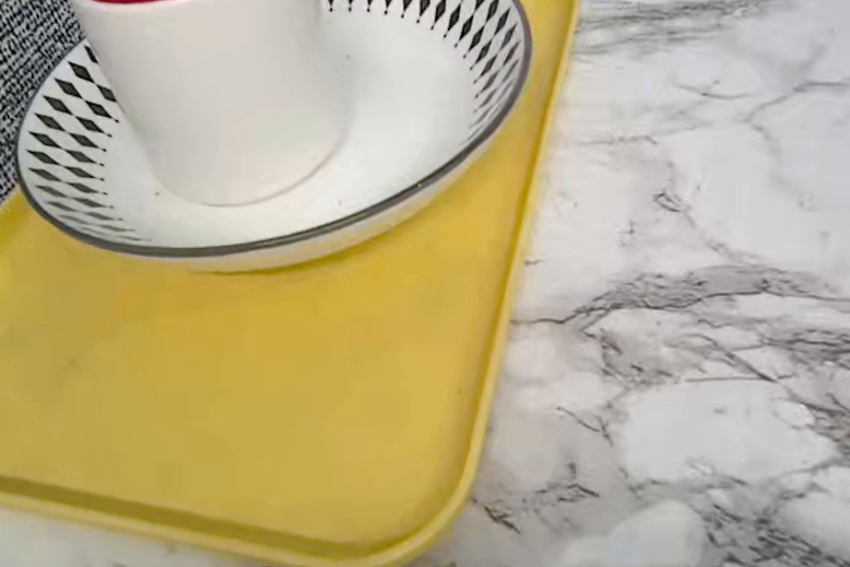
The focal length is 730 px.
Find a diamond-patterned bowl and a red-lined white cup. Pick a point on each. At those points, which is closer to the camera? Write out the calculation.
Diamond-patterned bowl: pixel (426, 103), depth: about 30.6 cm
Red-lined white cup: pixel (224, 79), depth: about 24.2 cm
Compare the depths: 24.2 < 30.6
Closer to the camera: red-lined white cup
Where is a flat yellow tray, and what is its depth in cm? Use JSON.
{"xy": [200, 397], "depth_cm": 23.6}
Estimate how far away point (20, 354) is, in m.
0.258
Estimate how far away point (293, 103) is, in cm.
26.1
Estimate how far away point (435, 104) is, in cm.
30.2
